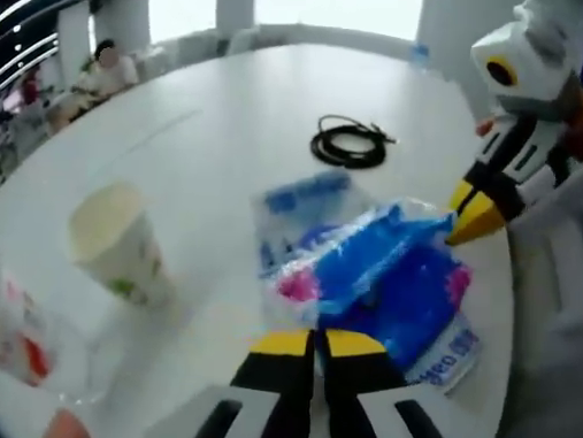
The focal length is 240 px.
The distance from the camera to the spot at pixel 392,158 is 0.32 metres.
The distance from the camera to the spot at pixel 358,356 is 0.08 metres.
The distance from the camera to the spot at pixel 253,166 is 0.29 metres.
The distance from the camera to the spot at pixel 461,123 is 0.48 metres.
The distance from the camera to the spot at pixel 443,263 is 0.15 metres.
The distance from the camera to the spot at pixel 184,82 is 0.67 metres.
